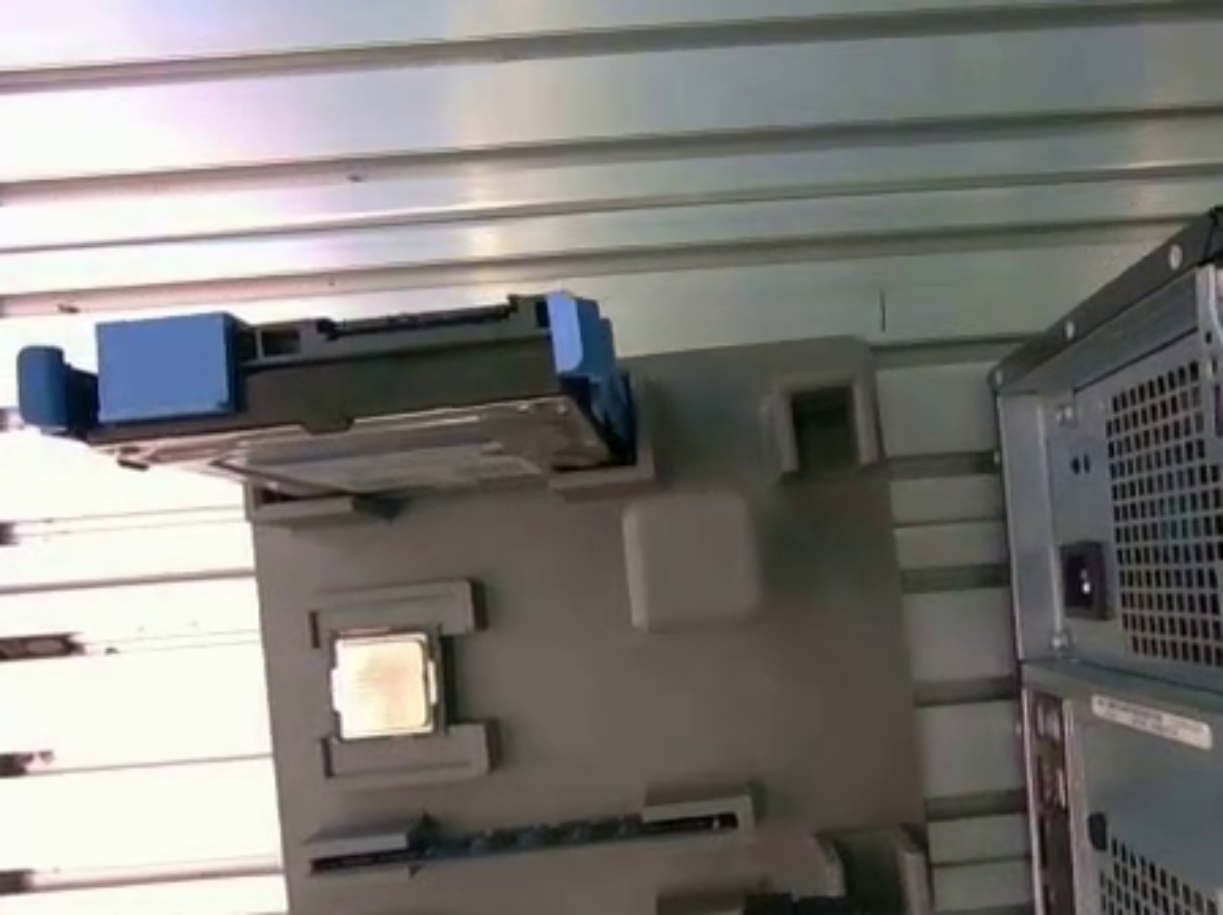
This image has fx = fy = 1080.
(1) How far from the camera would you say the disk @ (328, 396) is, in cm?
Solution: 22.1 centimetres
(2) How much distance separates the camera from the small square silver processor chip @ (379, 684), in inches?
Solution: 13.9 inches
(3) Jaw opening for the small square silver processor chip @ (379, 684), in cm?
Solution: 3.5 centimetres
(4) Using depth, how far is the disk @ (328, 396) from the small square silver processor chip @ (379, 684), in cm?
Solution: 15.6 centimetres
